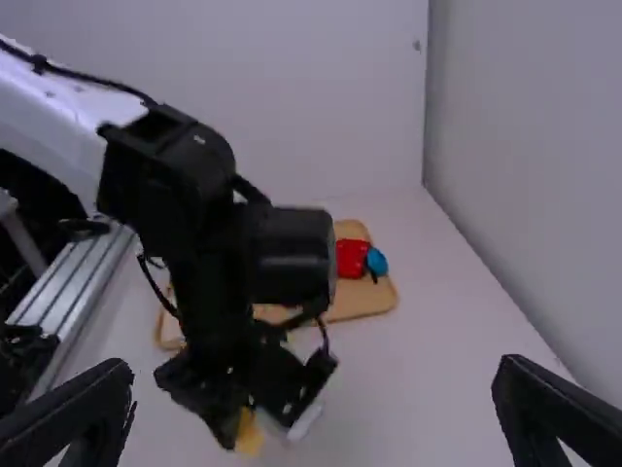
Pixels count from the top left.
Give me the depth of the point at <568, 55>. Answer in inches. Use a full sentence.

The range from the camera to the point at <568, 55> is 17.0 in.

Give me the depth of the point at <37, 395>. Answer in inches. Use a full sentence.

The range from the camera to the point at <37, 395> is 19.2 in.

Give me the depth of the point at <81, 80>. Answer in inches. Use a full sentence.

The range from the camera to the point at <81, 80> is 9.2 in.

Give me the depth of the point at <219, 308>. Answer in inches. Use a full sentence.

The range from the camera to the point at <219, 308> is 10.8 in.

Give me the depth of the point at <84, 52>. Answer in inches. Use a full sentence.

The range from the camera to the point at <84, 52> is 27.6 in.

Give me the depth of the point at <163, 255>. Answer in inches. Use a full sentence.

The range from the camera to the point at <163, 255> is 9.4 in.

